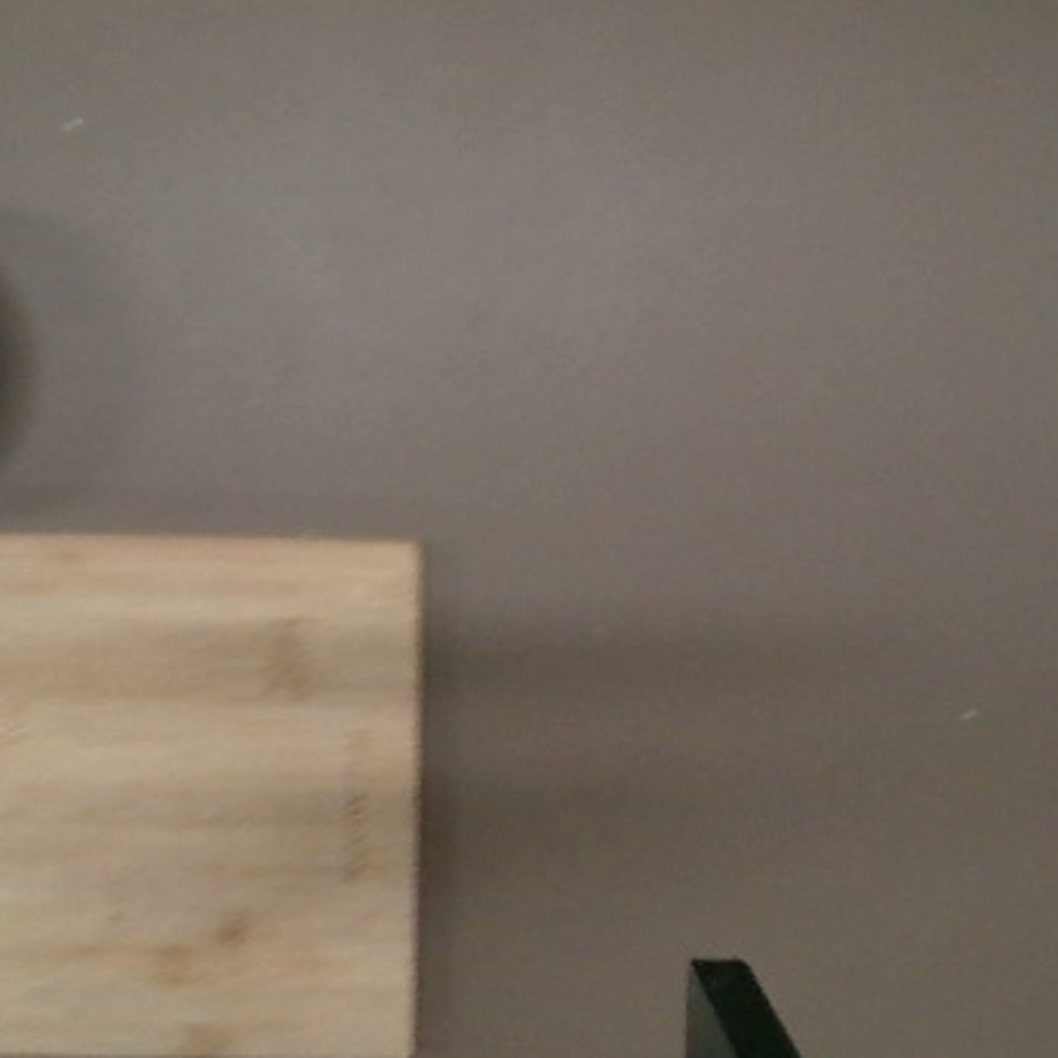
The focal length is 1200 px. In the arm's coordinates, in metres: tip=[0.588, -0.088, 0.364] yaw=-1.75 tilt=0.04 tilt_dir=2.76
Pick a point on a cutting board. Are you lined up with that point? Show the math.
Cutting board: pixel (161, 730)
Spot straight below the gripper: (396, 575)
Error right in the image ≈ -0.105 m
Error up in the image ≈ -0.067 m
Image right, in the arm's axes = (cos(yaw), sin(yaw)) = (cos(-1.75), sin(-1.75)) = (-0.178, -0.984)
Image up, in the arm's axes = (-sin(yaw), cos(yaw)) = (0.984, -0.178)
Move = error right × image right + error up × image up = -0.105 × (-0.178, -0.984) + (-0.067) × (0.984, -0.178) = (-0.047, 0.115) m
New position = tip + move = (0.588, -0.088) + (-0.047, 0.115) = (0.541, 0.027) m
Length of the move = √((-0.047)² + 0.115²) = 0.124 m
Lined up (within 0.02 m)? 0.124 ≥ 0.02, so no
